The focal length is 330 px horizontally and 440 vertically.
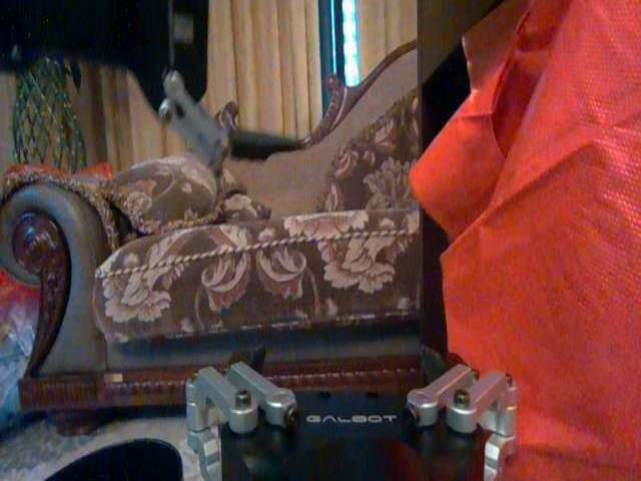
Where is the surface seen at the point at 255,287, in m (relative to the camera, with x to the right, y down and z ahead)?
(-0.182, 0.080, 0.863)

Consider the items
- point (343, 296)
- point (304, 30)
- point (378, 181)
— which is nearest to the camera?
point (343, 296)

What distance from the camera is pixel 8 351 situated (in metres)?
1.02

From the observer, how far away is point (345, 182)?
146.9 cm

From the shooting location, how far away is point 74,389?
98.5cm

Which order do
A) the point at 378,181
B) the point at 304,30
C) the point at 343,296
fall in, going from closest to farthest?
the point at 343,296
the point at 378,181
the point at 304,30

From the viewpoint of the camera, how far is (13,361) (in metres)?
1.02

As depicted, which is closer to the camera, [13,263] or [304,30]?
[13,263]

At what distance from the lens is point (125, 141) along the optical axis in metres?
2.39

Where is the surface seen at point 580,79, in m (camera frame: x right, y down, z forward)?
(0.107, -0.052, 0.135)

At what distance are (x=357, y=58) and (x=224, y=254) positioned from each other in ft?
5.83

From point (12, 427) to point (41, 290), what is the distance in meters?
0.41

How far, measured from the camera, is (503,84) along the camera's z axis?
0.650 ft

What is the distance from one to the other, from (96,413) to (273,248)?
28.80 inches

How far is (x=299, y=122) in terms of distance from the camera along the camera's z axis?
7.694 ft

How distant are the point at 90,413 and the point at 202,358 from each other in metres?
0.41

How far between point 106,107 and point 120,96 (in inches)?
4.66

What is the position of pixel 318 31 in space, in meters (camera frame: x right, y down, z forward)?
(-0.037, -1.114, 2.240)

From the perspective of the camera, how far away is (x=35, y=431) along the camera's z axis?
41.36 inches

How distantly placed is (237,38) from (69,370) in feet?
6.21

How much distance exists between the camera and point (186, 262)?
2.878 ft

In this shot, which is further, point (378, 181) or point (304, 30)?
point (304, 30)

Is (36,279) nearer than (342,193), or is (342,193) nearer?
(36,279)
